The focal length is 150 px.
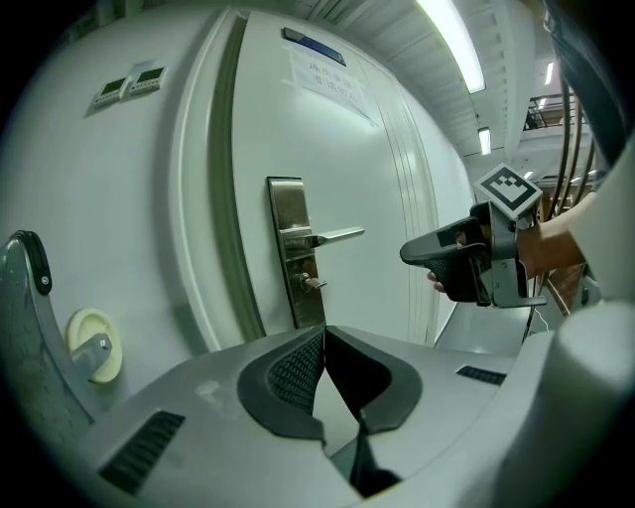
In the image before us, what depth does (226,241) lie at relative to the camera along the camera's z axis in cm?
22.4

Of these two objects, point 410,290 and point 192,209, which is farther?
point 410,290

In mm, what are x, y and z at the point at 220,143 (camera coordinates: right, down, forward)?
(-179, -197, 202)

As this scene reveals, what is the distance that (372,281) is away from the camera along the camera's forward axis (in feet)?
1.34

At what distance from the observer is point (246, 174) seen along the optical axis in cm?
22.1

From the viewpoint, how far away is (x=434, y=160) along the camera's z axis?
2.599 feet

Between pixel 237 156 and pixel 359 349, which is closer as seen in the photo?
pixel 359 349

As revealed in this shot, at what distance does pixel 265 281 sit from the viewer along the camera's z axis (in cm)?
24.4

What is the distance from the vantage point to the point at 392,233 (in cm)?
46.6

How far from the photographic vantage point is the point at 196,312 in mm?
197

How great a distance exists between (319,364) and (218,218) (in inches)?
9.85

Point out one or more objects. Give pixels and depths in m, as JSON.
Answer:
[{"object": "lock plate", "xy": [287, 252], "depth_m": 0.258}, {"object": "small metal stub", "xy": [313, 284], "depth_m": 0.283}]

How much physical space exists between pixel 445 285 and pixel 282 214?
0.897 feet

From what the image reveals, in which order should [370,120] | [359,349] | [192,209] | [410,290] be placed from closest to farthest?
[359,349] < [192,209] < [370,120] < [410,290]

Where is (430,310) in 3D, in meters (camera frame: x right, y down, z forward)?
(0.641, 0.334, 0.740)

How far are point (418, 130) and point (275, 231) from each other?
1.10 m

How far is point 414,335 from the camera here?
62.4cm

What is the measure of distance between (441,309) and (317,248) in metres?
1.01
